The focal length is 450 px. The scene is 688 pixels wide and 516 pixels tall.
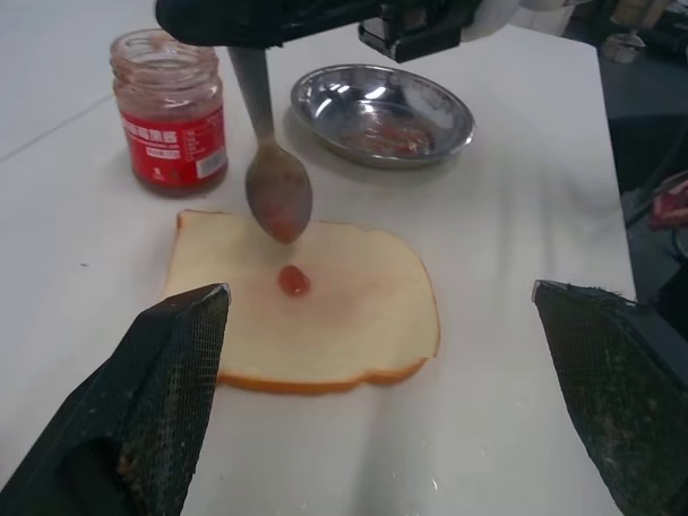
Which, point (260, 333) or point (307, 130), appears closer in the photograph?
point (260, 333)

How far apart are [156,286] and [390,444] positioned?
0.133 meters

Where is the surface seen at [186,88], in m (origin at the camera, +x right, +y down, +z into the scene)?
(-0.080, -0.086, 0.227)

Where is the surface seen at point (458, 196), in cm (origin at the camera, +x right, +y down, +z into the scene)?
(7.8, -4.2, 30.6)

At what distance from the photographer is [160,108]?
230 mm

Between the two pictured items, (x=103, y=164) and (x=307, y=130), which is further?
(x=307, y=130)

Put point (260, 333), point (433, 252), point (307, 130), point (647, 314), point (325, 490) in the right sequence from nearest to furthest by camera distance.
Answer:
point (647, 314) → point (325, 490) → point (260, 333) → point (433, 252) → point (307, 130)

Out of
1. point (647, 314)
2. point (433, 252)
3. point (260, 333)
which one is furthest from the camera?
point (433, 252)

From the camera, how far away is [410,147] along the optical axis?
0.333m

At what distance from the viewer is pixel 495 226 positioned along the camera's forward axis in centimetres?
28.7

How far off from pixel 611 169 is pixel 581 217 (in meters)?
0.084

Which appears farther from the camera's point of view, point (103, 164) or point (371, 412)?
point (103, 164)

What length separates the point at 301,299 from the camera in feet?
0.732

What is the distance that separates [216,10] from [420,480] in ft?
0.581

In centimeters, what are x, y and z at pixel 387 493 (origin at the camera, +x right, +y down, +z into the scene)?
(1.6, 9.0, 16.9)

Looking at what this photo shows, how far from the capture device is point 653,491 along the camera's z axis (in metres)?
0.065

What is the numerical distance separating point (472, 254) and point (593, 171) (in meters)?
0.161

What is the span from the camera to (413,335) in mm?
218

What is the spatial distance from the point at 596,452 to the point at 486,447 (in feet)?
0.385

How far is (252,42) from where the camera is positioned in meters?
0.135

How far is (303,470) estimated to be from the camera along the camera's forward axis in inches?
6.75

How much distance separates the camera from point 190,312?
7.9 centimetres

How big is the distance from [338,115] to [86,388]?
321mm
